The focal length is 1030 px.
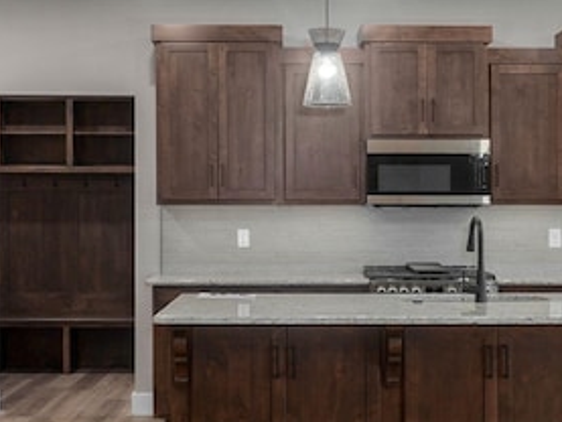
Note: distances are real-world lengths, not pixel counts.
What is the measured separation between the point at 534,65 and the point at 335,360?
284cm

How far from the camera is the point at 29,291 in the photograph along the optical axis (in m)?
7.99

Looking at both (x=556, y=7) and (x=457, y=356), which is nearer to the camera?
(x=457, y=356)

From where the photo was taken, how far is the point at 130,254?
26.0 feet

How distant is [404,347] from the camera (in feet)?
13.2

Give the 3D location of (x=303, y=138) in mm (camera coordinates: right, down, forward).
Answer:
(133, -426, 6107)

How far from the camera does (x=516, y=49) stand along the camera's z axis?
241 inches

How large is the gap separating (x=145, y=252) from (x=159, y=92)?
3.30ft

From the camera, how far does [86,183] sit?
26.2ft

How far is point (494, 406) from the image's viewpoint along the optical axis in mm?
4013

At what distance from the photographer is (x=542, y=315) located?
12.7ft

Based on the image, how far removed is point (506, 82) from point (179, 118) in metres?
1.95

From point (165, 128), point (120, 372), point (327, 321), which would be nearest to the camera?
point (327, 321)

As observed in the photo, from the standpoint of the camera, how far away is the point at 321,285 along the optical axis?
231 inches

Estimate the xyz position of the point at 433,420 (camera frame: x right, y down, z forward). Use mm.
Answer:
(592, 815, 4019)

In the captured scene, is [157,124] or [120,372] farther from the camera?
[120,372]

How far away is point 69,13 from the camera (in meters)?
6.41

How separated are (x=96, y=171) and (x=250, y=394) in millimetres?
4018

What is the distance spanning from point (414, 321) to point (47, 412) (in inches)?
134

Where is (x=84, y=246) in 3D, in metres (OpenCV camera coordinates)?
(-1.51, 0.27, 7.99)

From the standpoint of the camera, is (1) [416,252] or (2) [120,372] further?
(2) [120,372]

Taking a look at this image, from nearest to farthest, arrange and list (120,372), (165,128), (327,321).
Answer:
(327,321) → (165,128) → (120,372)

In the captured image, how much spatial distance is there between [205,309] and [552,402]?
4.59 ft
